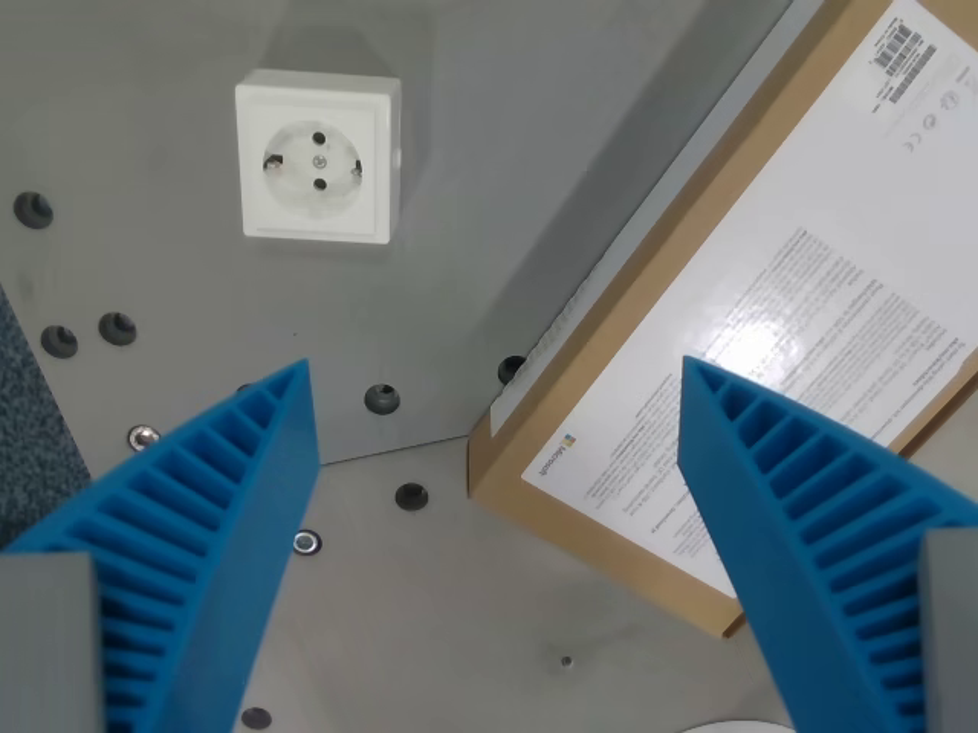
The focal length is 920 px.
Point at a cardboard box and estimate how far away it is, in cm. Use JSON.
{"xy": [822, 289], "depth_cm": 39.0}
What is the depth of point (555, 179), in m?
0.431
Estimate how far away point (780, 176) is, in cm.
37.0
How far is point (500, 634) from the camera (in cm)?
54.3
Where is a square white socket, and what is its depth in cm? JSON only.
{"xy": [317, 133], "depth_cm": 39.2}
